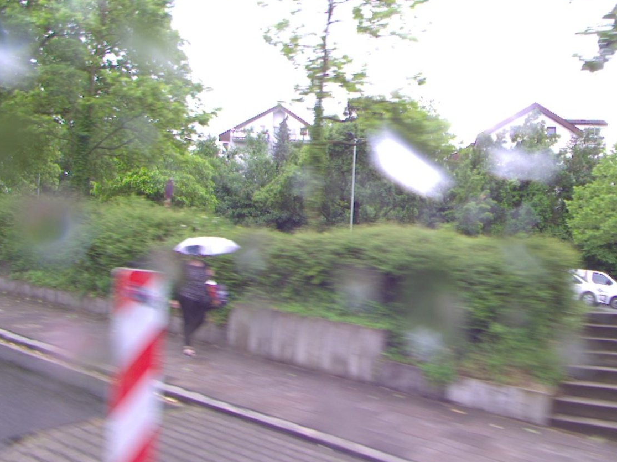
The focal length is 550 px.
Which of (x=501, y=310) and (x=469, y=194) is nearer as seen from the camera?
(x=501, y=310)

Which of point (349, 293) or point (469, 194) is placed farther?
point (469, 194)

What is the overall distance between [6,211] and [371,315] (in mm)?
11324

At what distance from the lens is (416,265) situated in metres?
7.39

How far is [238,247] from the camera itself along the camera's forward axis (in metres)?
9.91

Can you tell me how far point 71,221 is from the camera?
14183mm

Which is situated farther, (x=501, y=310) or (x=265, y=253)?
(x=265, y=253)

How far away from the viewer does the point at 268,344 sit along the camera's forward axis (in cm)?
847

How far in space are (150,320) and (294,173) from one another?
3729cm

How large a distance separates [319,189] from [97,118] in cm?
897

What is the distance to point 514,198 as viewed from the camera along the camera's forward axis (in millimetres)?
49995

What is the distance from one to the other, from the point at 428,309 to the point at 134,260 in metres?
6.60

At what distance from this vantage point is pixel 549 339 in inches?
273

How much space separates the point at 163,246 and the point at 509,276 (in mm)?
7136

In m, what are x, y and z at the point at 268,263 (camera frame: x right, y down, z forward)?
(-0.67, 0.55, 9.54)

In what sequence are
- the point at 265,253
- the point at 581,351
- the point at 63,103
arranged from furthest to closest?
the point at 63,103
the point at 265,253
the point at 581,351

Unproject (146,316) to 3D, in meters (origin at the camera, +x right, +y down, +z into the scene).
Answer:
(-0.81, 0.42, 2.87)

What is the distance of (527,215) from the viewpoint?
4826cm

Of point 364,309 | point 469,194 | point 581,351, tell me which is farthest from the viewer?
point 469,194

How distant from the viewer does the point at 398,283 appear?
7.92m

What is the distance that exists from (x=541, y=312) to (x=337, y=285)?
306 cm

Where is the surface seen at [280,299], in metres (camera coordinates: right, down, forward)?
(-0.44, 1.08, 8.93)

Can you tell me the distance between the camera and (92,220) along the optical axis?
12.8m
